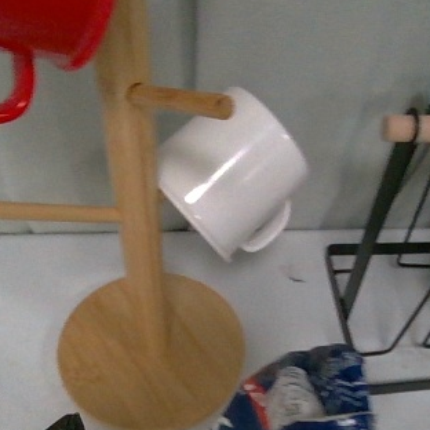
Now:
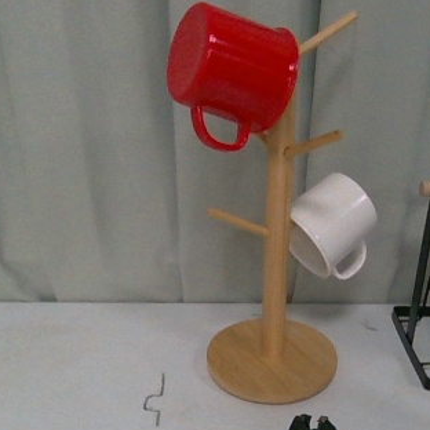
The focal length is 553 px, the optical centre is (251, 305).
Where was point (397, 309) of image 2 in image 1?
[334, 249]
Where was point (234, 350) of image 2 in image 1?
[98, 343]
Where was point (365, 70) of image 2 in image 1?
out of view
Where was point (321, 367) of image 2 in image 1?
[221, 369]
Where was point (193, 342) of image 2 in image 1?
[42, 316]
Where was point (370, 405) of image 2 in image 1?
hidden
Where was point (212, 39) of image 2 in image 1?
out of view
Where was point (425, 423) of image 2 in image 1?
out of view
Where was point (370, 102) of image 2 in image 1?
out of view
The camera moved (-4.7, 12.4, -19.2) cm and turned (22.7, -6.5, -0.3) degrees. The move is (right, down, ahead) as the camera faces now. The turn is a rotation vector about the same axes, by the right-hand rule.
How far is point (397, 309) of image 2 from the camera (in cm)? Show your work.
Match in image 1: (334, 249)
Lens distortion: small
Without the rotation = (334, 249) rotated by (-22.7, 6.5, 0.3) degrees = (405, 476)
Disparity in y = 476 − 309 = 167 px
Pixels from centre = 476 − 305 = 171 px
Depth = (focal length × move down − pixels from centre × move ahead) ÷ disparity = (553 × 12.4 − 171 × (-19.2)) ÷ 167 = (6857.2 − (-3283.2)) ÷ 167 = 10140.4 ÷ 167 = 60.7 cm
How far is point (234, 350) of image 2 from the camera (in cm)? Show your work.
Match in image 1: (98, 343)
Lens distortion: small
Without the rotation = (98, 343) rotated by (-22.7, 6.5, 0.3) degrees = (150, 577)
Disparity in y = 577 − 350 = 227 px
Pixels from centre = 577 − 305 = 272 px
Depth = (focal length × move down − pixels from centre × move ahead) ÷ disparity = (553 × 12.4 − 272 × (-19.2)) ÷ 227 = (6857.2 − (-5222.4)) ÷ 227 = 12079.6 ÷ 227 = 53.2 cm
